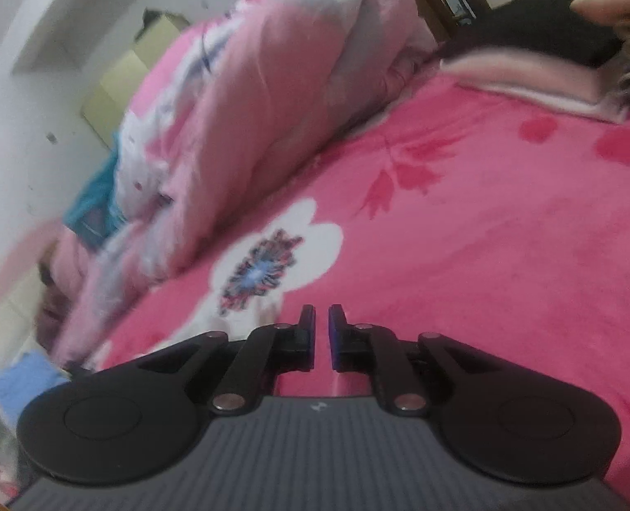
hey which is further back, the point at (515, 176) or the point at (78, 112)
Answer in JSON. Answer: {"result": "point at (78, 112)"}
From this vantage point, how far off is the point at (391, 163)? Measure in cm. Answer in JSON. Answer: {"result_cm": 34.1}
Depth to the point at (139, 240), please. Measure in cm. Answer in JSON. Answer: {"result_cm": 74.3}
At what distance from the camera does the point at (177, 307) appear? Measure in cm. Answer in JSON. Answer: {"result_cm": 47.1}
Compute the depth of the point at (129, 320) in camera coordinates. Measure in cm. Answer in JSON. Answer: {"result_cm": 65.1}
Measure the straight-line distance from the point at (78, 112) to the point at (391, 163). Measure in cm. Answer in JSON. Answer: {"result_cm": 274.4}
the depth at the point at (419, 223)? Measure in cm. Answer in JSON. Answer: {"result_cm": 23.1}
